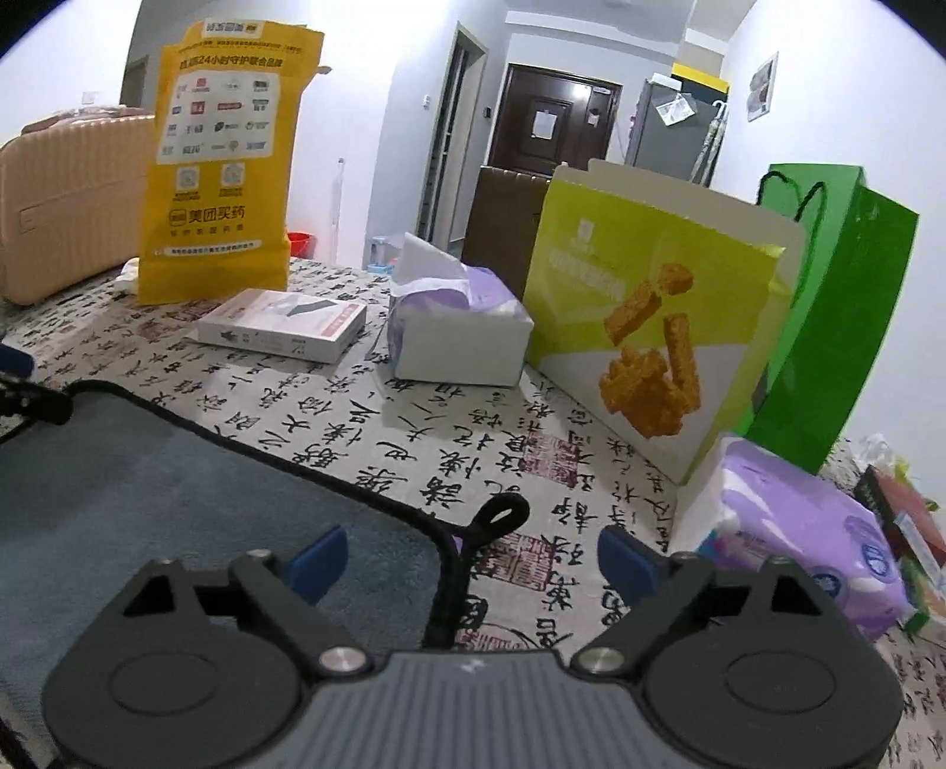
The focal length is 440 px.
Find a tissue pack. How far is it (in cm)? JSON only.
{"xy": [458, 326], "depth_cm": 31.7}
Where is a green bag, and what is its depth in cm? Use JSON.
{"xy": [822, 380], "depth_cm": 26.4}
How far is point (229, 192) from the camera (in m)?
0.339
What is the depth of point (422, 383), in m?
0.339
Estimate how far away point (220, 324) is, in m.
0.318
